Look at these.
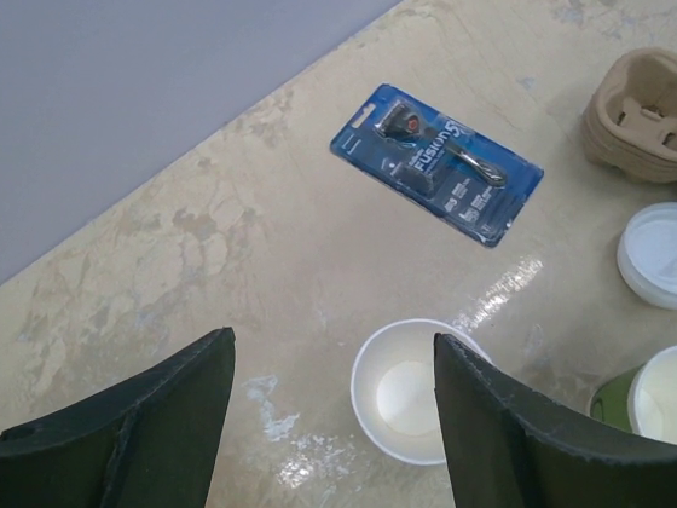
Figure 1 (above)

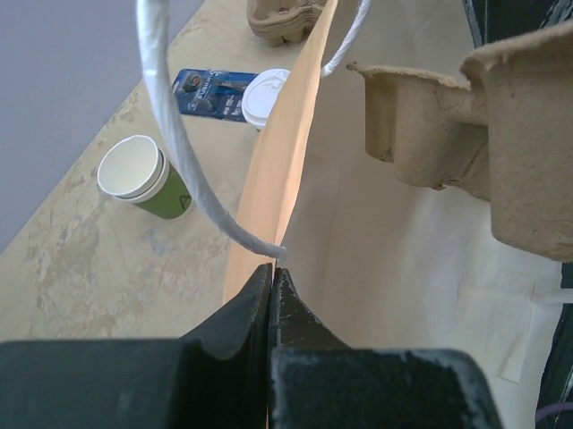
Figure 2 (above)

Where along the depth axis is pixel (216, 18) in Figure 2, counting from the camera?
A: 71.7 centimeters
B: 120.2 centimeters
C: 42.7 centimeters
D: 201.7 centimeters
A

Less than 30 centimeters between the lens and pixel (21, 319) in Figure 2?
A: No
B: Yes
A

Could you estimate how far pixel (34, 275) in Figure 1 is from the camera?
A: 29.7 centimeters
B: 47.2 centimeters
B

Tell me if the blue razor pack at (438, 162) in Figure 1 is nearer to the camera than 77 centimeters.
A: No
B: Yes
B

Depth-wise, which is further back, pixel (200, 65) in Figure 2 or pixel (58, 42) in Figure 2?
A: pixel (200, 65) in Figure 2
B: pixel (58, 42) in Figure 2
A

